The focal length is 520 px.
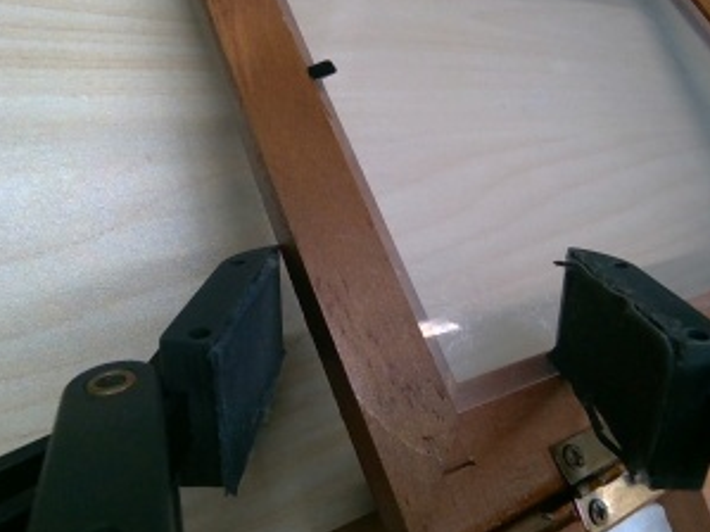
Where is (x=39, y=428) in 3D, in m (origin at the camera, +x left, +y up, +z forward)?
(0.061, -0.031, 0.102)

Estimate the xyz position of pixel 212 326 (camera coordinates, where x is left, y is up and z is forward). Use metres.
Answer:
(0.018, -0.008, 0.066)

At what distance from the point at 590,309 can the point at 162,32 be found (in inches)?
5.01

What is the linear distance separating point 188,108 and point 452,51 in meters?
0.101

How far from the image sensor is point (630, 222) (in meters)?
0.198

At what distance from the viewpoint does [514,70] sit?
0.650ft

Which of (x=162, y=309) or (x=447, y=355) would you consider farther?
(x=447, y=355)

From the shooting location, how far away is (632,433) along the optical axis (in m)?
0.074

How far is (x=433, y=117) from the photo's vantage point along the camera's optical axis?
171mm

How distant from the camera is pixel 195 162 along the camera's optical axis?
5.19 inches

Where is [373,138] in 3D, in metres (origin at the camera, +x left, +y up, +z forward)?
(-0.006, 0.039, 0.157)

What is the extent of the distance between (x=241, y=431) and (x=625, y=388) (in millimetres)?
56

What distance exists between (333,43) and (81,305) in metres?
0.107

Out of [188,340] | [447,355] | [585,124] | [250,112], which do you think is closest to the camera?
[188,340]

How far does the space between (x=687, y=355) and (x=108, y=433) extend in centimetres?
7.0

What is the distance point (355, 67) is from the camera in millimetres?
164

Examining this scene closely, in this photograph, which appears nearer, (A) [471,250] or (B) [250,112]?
(B) [250,112]

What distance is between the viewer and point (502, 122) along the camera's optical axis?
185 millimetres

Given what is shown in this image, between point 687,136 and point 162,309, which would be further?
point 687,136

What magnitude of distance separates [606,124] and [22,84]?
0.206 meters

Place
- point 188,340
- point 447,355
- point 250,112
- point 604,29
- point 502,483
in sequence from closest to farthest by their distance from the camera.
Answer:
point 188,340, point 502,483, point 250,112, point 447,355, point 604,29

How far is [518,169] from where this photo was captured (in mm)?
180

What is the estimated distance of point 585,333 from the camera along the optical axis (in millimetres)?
85
